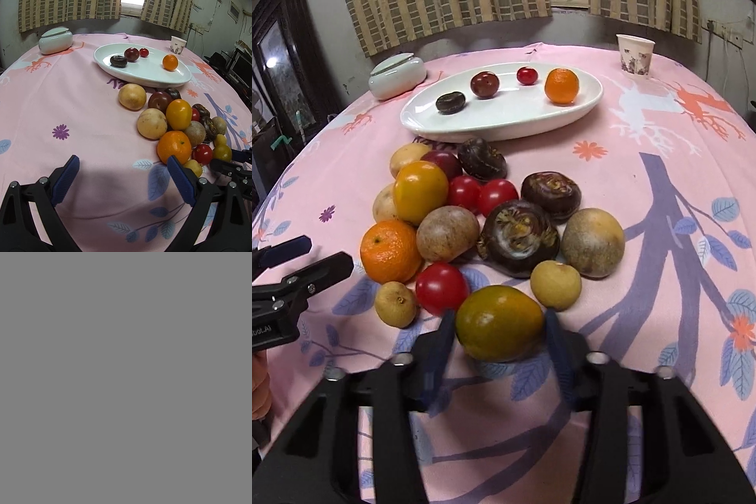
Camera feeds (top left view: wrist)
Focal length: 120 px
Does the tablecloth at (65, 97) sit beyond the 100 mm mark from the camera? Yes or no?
yes

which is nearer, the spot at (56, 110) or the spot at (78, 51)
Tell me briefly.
Looks like the spot at (56, 110).

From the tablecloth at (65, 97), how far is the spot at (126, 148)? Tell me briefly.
Looks like 139 mm.

